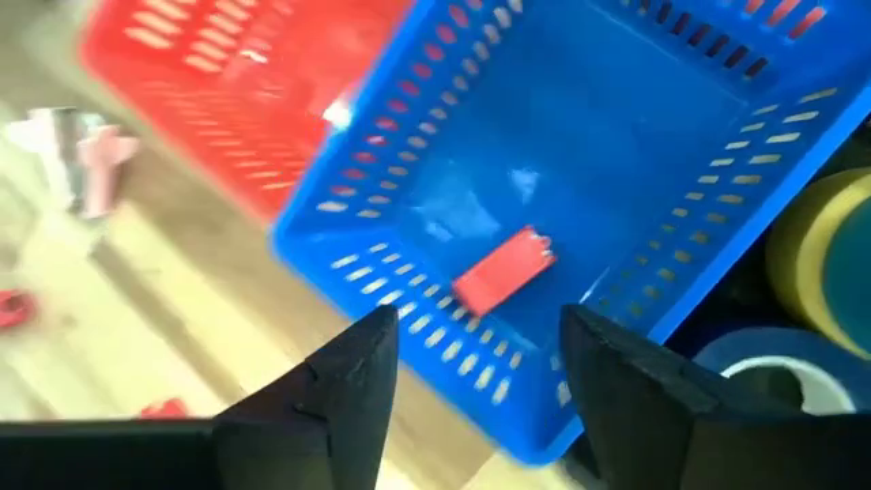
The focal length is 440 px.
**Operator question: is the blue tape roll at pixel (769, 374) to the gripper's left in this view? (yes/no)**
No

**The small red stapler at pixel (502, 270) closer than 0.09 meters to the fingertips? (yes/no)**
Yes

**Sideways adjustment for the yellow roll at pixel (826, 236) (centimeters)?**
Right: 10.3 centimeters

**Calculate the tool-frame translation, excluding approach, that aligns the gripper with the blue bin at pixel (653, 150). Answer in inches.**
Right: 2.6 inches and up: 1.2 inches

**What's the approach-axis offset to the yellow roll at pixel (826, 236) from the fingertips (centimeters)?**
2.7 centimeters

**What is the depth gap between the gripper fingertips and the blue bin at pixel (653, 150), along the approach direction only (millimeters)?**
67 millimeters

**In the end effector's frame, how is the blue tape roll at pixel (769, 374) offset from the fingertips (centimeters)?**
Right: 9.6 centimeters, down: 3.5 centimeters and forward: 2.4 centimeters

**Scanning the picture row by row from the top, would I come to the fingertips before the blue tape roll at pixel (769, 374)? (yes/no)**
Yes

